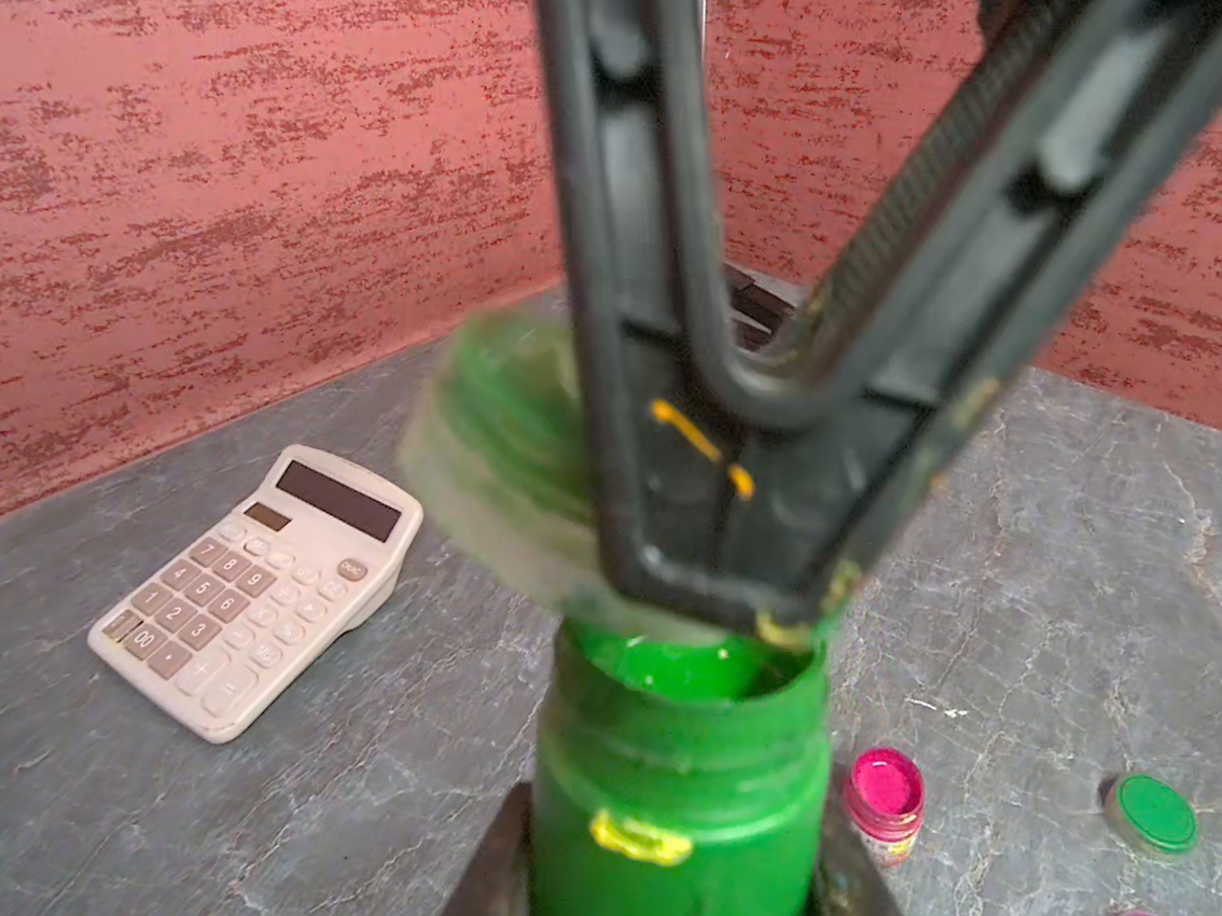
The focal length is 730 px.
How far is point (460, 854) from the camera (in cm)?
30.6
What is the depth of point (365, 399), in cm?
59.4
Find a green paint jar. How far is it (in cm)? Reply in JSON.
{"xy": [684, 753], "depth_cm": 6.3}
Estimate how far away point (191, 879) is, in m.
0.296
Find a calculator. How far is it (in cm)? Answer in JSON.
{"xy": [210, 637], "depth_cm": 37.4}
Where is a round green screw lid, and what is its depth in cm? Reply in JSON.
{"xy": [1158, 813], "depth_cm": 31.7}
